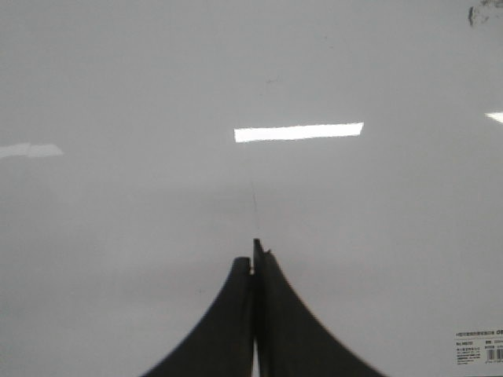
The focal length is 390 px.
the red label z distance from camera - not found
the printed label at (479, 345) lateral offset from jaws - right 0.166m
